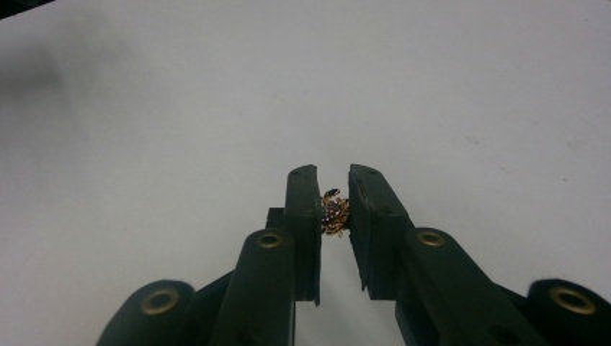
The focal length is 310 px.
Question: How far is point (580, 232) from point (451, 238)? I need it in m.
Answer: 0.117 meters

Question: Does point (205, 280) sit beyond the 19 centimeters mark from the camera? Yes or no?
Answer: No

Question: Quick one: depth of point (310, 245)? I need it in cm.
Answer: 7.7 centimeters

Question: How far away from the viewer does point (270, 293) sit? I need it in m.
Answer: 0.056 meters

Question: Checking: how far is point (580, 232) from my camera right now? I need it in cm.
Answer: 14.2 centimeters

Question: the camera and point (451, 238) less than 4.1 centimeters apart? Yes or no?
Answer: No

